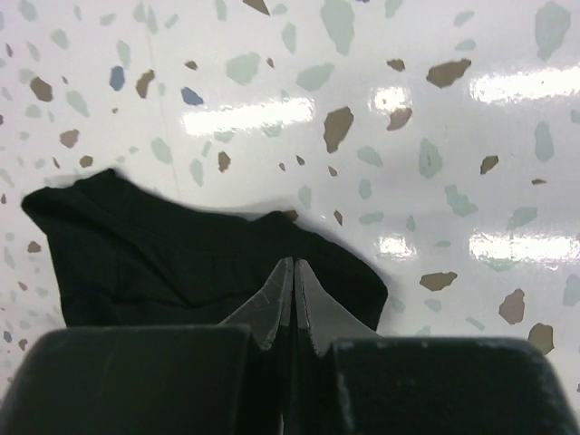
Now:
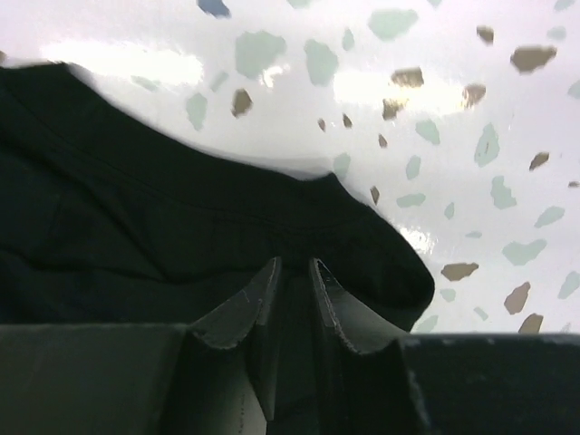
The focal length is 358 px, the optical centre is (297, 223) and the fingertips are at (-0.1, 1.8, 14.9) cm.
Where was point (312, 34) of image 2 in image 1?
[259, 100]
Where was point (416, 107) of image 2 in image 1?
[353, 138]
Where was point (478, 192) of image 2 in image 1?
[434, 203]
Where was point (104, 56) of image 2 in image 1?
[138, 149]
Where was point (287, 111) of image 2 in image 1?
[255, 161]
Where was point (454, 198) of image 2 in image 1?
[412, 212]
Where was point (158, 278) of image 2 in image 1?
[183, 305]
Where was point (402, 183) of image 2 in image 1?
[359, 204]
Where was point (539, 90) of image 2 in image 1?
[465, 99]
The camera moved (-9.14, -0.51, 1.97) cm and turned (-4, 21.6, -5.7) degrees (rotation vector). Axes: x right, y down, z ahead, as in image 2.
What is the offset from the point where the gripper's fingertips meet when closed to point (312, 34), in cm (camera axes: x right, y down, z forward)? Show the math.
Match in image 1: (259, 100)
Lens distortion: small
With the camera's turn undone = (259, 100) rotated by (4, -21.6, 5.7) degrees = (123, 44)
Shift in x = 123 - 312 = -189 px
Pixels from centre = 123 - 297 = -174 px
Depth = (focal length * move right - pixels from centre * move ahead) / shift = (358 * (-9.14) - (-174) * 1.97) / (-189) = (-3272.12 - (-342.78)) / (-189) = -2929.34 / (-189) = 15.5 cm
Right of the camera = (x - centre x) * depth / focal length = (312 - 297) * 15.5 / 358 = 0.6 cm
Down from the camera = (y - centre y) * depth / focal length = (34 - 223) * 15.5 / 358 = -8.2 cm
Offset = (right, down, depth) - fingertips = (0.6, -8.2, 15.5) - (-0.1, 1.8, 14.9) = (0.7, -10.0, 0.6) cm
If I closed now, would that point be between the fingertips? no
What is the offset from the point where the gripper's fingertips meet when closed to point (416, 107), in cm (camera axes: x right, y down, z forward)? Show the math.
Match in image 1: (353, 138)
Lens distortion: small
With the camera's turn undone = (353, 138) rotated by (4, -21.6, 5.7) degrees = (226, 109)
Shift in x = 226 - 416 = -190 px
Pixels from centre = 226 - 297 = -71 px
Depth = (focal length * move right - pixels from centre * move ahead) / shift = (358 * (-9.14) - (-71) * 1.97) / (-190) = (-3272.12 - (-139.87)) / (-190) = -3132.25 / (-190) = 16.5 cm
Right of the camera = (x - centre x) * depth / focal length = (416 - 297) * 16.5 / 358 = 5.5 cm
Down from the camera = (y - centre y) * depth / focal length = (107 - 223) * 16.5 / 358 = -5.3 cm
Offset = (right, down, depth) - fingertips = (5.5, -5.3, 16.5) - (-0.1, 1.8, 14.9) = (5.6, -7.1, 1.6) cm
If I closed now, would that point be between the fingertips? no
